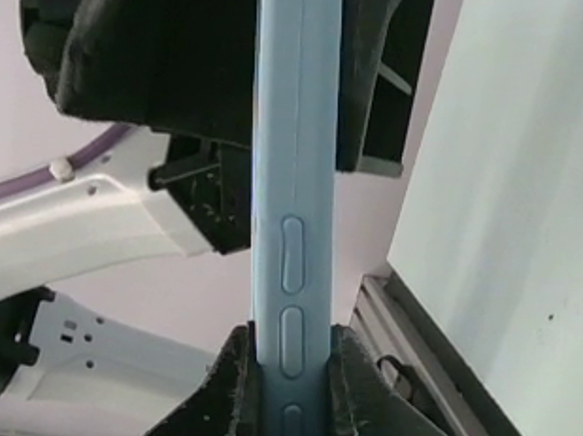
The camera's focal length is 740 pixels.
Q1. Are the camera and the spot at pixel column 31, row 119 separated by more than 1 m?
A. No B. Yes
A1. A

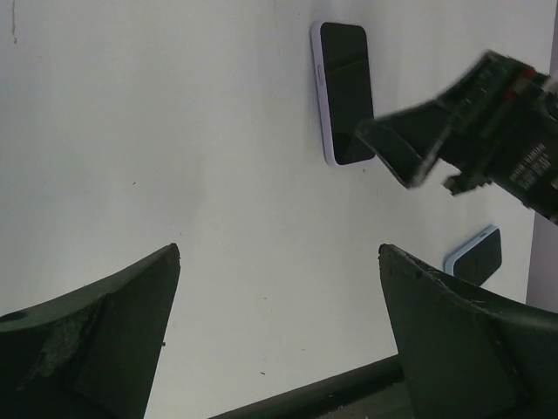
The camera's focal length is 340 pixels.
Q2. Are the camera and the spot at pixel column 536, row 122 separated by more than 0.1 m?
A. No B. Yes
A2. B

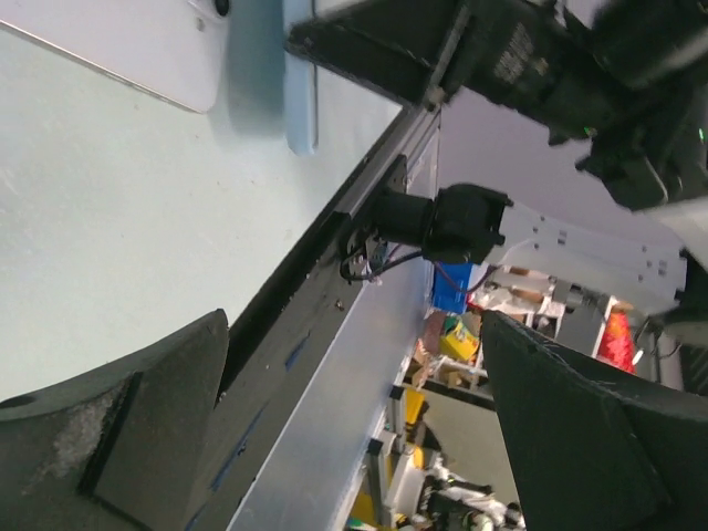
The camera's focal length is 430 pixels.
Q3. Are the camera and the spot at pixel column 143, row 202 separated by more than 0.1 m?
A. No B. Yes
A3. B

